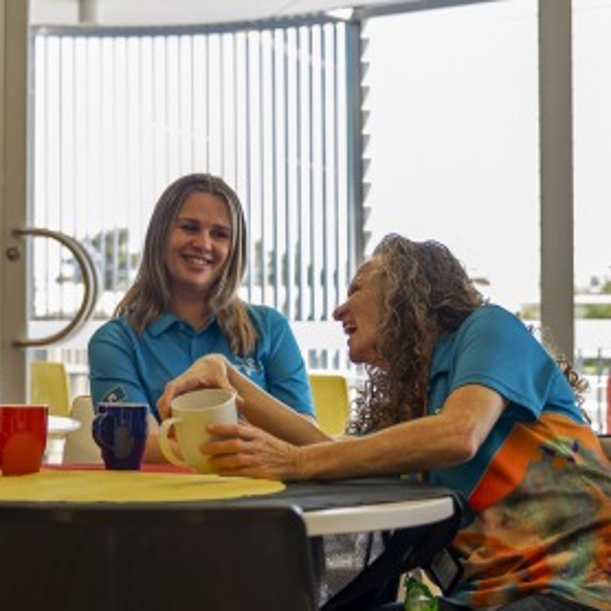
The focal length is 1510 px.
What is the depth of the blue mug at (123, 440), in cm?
225.8
